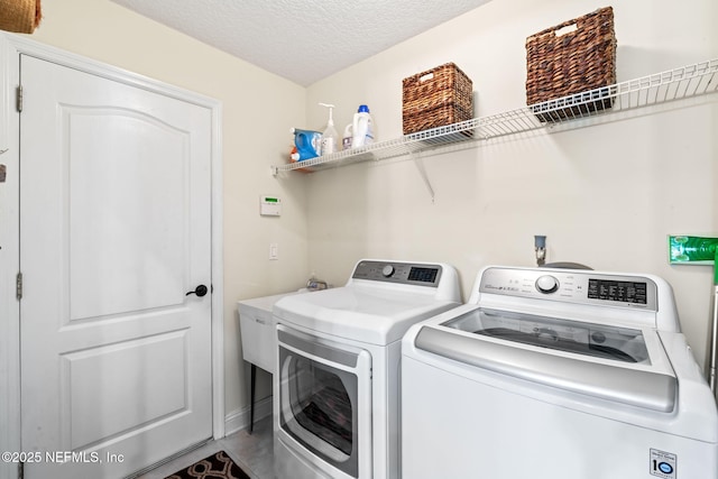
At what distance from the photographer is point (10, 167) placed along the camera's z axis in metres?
1.40

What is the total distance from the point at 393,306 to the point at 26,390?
169cm

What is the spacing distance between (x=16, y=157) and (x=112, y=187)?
0.36 metres

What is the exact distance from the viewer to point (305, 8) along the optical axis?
67.2 inches

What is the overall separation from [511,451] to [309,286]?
1.68 metres

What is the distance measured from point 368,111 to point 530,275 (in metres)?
1.32

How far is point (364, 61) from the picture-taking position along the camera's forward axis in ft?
7.27

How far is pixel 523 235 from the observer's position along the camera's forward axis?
1.55 m

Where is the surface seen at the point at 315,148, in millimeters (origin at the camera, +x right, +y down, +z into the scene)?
(-294, -619, 2203)

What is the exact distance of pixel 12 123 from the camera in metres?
1.41

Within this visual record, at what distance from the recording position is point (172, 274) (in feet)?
6.22

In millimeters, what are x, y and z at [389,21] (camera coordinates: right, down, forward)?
(174, -1226, 1821)

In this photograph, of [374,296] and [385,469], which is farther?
[374,296]

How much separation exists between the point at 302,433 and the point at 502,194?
4.86 ft

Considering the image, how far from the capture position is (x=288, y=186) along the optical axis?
8.19ft

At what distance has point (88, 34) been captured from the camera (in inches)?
63.2

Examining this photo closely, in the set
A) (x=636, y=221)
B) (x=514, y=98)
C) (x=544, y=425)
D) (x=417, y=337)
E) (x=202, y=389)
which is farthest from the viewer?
(x=202, y=389)

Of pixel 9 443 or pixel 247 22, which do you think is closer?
pixel 9 443

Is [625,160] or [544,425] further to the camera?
[625,160]

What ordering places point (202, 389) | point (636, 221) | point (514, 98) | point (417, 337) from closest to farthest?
point (417, 337), point (636, 221), point (514, 98), point (202, 389)

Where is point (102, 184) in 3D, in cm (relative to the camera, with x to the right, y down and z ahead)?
(-131, -28, 165)

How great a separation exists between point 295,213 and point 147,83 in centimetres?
121

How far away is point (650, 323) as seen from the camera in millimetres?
1074
